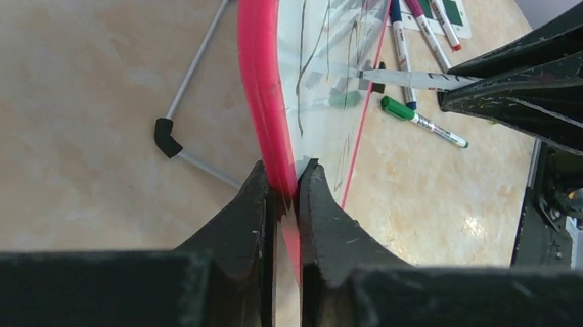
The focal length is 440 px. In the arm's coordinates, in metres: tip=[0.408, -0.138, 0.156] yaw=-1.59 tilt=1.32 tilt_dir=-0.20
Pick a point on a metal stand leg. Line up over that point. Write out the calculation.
Metal stand leg: at (171, 148)
Going straight down, the gripper lands at: (145, 229)
Error right in the picture ≈ 0.008 m
Error up in the picture ≈ 0.050 m
Picture right, in the arm's axes = (cos(yaw), sin(yaw)) = (cos(-1.59), sin(-1.59)) = (-0.019, -1.000)
Picture up, in the arm's axes = (-sin(yaw), cos(yaw)) = (1.000, -0.019)
Move = error right × picture right + error up × picture up = 0.008 × (-0.019, -1.000) + 0.050 × (1.000, -0.019) = (0.050, -0.009) m
New position = tip + move = (0.408, -0.138) + (0.050, -0.009) = (0.458, -0.147) m
Length of the move = √(0.050² + (-0.009)²) = 0.051 m
Already lined up (within 0.02 m)? 0.051 ≥ 0.02, so no
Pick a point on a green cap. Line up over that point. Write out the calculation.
Green cap: at (391, 105)
Going straight down, the gripper lands at: (145, 229)
Error right in the picture ≈ 0.225 m
Error up in the picture ≈ 0.139 m
Picture right, in the arm's axes = (cos(yaw), sin(yaw)) = (cos(-1.59), sin(-1.59)) = (-0.019, -1.000)
Picture up, in the arm's axes = (-sin(yaw), cos(yaw)) = (1.000, -0.019)
Move = error right × picture right + error up × picture up = 0.225 × (-0.019, -1.000) + 0.139 × (1.000, -0.019) = (0.135, -0.228) m
New position = tip + move = (0.408, -0.138) + (0.135, -0.228) = (0.543, -0.366) m
Length of the move = √(0.135² + (-0.228)²) = 0.265 m
Already lined up (within 0.02 m)? 0.265 ≥ 0.02, so no
